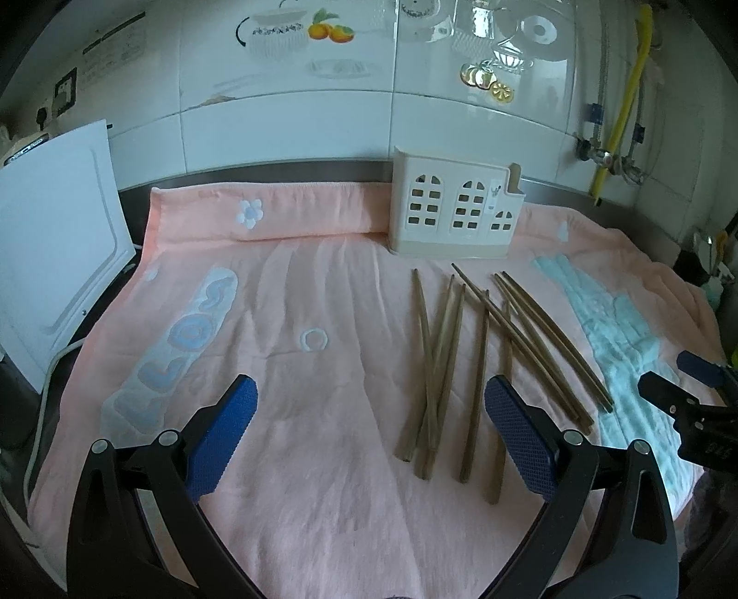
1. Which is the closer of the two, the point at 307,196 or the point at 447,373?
The point at 447,373.
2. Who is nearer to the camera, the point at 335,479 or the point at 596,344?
The point at 335,479.
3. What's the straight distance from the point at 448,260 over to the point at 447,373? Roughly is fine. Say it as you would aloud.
Two hundred millimetres.
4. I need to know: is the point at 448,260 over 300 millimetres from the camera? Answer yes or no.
Yes.
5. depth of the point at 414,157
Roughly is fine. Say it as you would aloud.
Three hundred eight millimetres.
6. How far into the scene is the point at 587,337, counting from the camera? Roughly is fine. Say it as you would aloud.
Two hundred seventy-seven millimetres.
